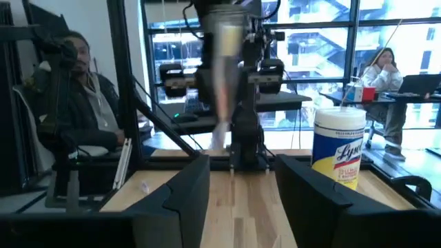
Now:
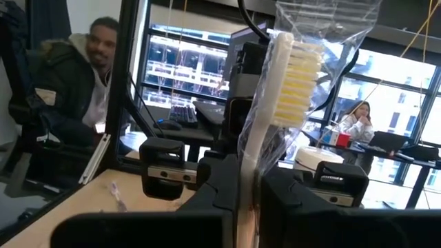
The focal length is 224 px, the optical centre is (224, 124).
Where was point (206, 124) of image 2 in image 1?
hidden
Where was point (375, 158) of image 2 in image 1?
[409, 105]
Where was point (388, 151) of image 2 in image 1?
[422, 94]
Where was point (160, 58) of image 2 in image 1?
[166, 55]
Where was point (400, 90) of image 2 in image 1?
[426, 25]
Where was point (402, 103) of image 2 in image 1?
[431, 40]
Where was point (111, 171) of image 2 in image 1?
[140, 172]
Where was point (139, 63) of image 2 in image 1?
[147, 65]
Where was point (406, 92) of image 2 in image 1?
[434, 26]
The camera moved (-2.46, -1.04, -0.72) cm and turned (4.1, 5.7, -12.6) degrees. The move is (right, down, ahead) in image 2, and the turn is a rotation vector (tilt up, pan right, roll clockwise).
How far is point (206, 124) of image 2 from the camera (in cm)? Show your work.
Match in image 1: hidden, so can't triangulate
Estimated depth: about 117.7 cm
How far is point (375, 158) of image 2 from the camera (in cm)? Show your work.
Match in image 1: (409, 105)
Lens distortion: small
Without the rotation = (409, 105) rotated by (-4.1, -5.7, 12.6) degrees = (373, 157)
Disparity in x = 373 - 375 = -2 px, too small to triangulate
Estimated depth: about 246.8 cm
